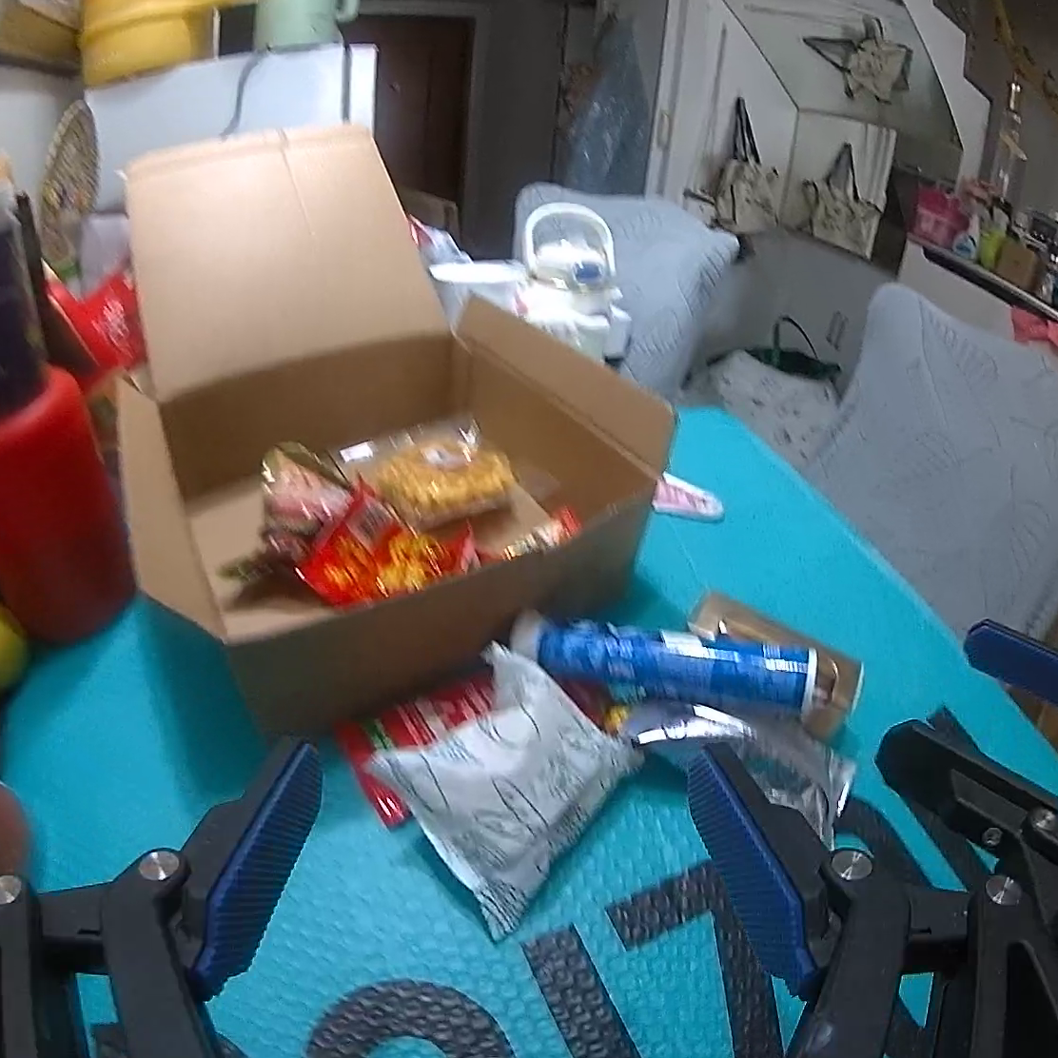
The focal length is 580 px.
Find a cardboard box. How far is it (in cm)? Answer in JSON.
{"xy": [292, 316], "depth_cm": 36.7}
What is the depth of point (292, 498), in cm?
31.8
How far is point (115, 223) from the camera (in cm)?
38.6
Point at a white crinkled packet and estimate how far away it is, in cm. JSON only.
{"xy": [503, 797], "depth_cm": 20.8}
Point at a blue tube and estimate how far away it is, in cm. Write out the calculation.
Location: (662, 664)
Opposite edges: (662, 698), (671, 631)
Apparent size = sqrt((671 - 662)**2 + (698 - 631)**2) = 68 px
True size ~ 3.0 cm
Depth = focal length * true size / apparent size = 580 * 3.0 / 68 = 25.6 cm
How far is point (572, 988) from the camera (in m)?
0.191
